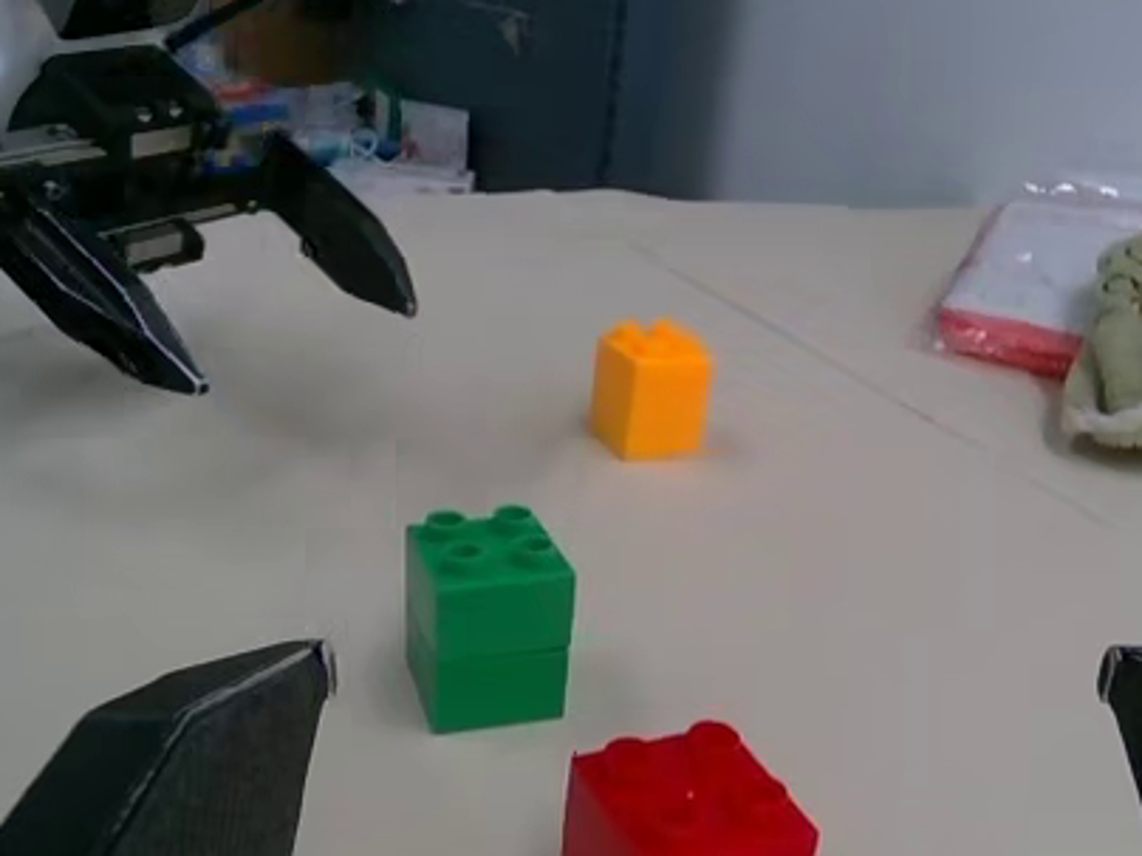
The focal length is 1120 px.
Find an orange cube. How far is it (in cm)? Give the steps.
Location: (651, 382)
Opposite edges: (652, 329), (652, 459)
Span in the image = 459 − 329 = 130 px
Physical span ≈ 4.5 cm
Depth = focal length × physical span / span in the image = 1120 × 4.5 / 130 = 38.8 cm
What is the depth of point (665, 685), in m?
0.28
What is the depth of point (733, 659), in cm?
29.2
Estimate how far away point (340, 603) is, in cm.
29.0
